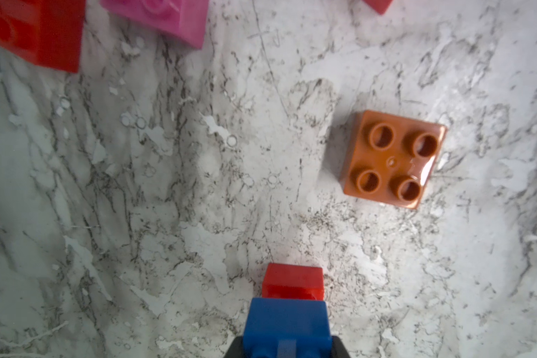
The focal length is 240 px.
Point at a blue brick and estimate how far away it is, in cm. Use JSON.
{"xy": [287, 331], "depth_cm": 8.2}
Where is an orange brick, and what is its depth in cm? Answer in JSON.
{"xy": [395, 145], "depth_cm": 8.8}
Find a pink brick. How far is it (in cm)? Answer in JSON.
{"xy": [177, 17], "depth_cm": 8.2}
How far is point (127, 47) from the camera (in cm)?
10.2
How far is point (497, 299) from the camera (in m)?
0.127
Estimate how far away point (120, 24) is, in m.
0.100
